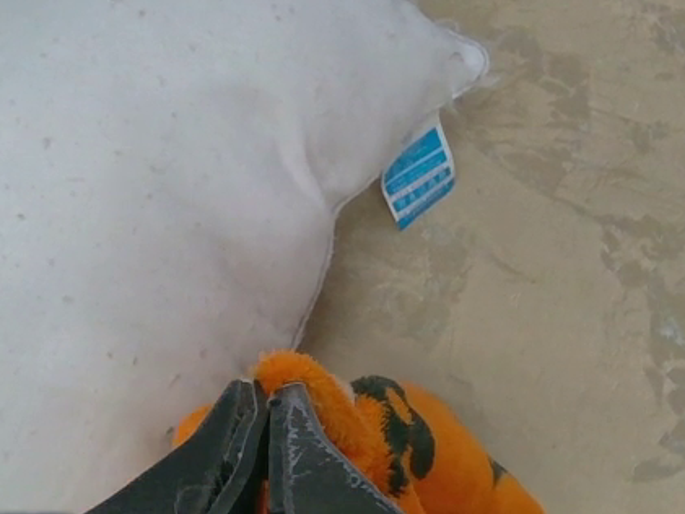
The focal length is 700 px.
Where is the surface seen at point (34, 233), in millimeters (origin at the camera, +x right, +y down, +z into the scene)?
(-113, -9, 252)

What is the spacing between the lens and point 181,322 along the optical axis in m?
0.28

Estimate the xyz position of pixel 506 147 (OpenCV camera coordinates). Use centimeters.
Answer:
(10.8, -7.2, 47.1)

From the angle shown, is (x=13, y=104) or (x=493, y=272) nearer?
(x=13, y=104)

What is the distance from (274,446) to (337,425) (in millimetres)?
47

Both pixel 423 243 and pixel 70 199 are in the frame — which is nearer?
pixel 70 199

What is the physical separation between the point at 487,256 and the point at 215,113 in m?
0.23

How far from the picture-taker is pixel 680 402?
45.1 centimetres

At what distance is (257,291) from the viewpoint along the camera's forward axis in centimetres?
30.4

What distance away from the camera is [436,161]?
17.01 inches

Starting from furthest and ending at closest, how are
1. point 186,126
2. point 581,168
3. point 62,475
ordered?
point 581,168 → point 186,126 → point 62,475

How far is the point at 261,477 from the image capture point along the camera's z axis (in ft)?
0.31

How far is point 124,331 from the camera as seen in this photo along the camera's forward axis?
26.1cm

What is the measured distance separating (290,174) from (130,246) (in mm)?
79

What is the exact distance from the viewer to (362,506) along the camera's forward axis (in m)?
0.08

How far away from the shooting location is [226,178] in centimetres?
28.7

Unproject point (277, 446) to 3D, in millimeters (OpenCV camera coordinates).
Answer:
(-10, 28, 101)

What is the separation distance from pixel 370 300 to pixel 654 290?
0.615 feet

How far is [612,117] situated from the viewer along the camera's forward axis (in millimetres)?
484

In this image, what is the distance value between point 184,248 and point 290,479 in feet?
0.65

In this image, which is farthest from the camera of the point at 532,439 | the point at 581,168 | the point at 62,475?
the point at 581,168

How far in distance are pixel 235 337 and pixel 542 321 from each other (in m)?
0.23

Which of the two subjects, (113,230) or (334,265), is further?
(334,265)
